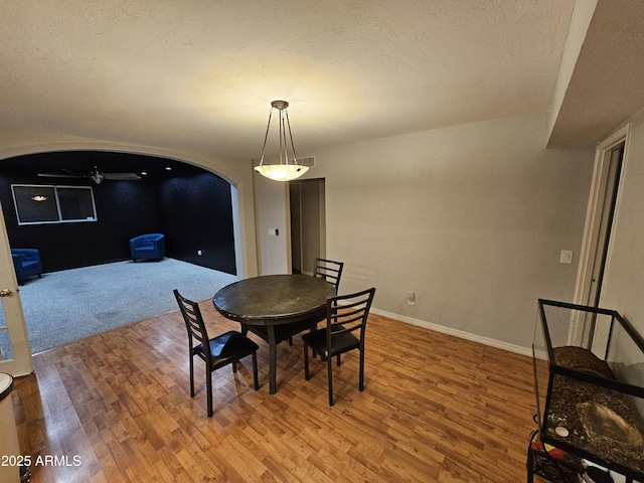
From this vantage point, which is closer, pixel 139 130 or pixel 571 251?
pixel 571 251

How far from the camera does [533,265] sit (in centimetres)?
253

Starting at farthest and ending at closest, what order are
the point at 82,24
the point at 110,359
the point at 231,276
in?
the point at 231,276 > the point at 110,359 > the point at 82,24

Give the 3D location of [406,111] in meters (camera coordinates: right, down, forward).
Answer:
(0.75, -1.17, 2.32)

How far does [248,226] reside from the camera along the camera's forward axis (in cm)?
499

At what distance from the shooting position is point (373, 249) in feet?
11.8

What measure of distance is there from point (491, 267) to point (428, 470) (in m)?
1.99

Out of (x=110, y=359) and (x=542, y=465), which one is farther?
(x=110, y=359)

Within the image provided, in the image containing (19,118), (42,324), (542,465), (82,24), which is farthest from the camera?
(42,324)

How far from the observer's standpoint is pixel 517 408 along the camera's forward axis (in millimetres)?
2004

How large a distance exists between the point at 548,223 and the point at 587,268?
1.53 feet

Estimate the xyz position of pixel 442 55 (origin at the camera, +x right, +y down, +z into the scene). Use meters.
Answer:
(0.66, -1.02, 1.43)

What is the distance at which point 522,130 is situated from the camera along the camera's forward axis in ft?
7.99

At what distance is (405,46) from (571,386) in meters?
1.69

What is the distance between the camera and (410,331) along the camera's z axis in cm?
322

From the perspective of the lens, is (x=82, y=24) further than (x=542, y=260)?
No

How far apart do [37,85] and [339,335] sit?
2.76 metres

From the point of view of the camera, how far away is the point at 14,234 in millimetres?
5965

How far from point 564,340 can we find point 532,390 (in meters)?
0.54

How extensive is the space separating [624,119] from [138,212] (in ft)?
31.9

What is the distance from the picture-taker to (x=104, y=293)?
194 inches

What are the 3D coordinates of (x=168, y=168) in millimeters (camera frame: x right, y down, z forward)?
(-3594, -1708, 6086)

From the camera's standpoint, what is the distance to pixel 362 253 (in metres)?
3.71
